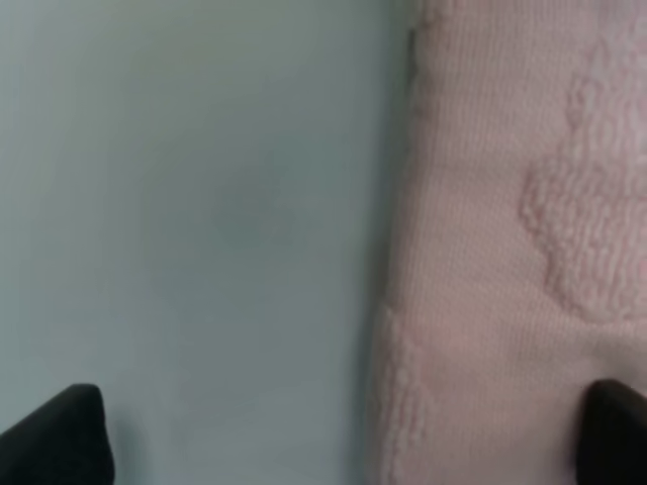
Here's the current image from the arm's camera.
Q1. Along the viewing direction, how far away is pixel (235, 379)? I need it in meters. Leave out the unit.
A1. 0.13

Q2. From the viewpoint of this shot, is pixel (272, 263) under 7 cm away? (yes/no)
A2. no

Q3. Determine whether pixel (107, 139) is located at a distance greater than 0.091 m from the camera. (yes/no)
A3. yes

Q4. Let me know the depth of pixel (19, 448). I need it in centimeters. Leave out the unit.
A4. 9

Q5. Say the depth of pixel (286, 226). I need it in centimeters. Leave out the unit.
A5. 12

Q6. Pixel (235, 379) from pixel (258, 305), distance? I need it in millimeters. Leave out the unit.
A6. 18

